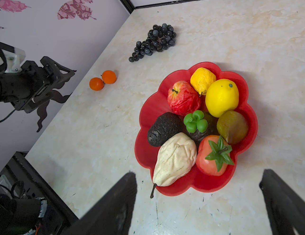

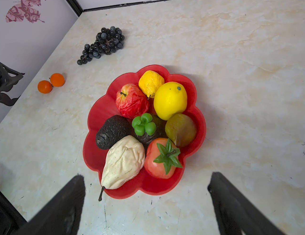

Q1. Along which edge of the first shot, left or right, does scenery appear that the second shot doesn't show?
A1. Left.

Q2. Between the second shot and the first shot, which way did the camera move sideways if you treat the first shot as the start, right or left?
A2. Right.

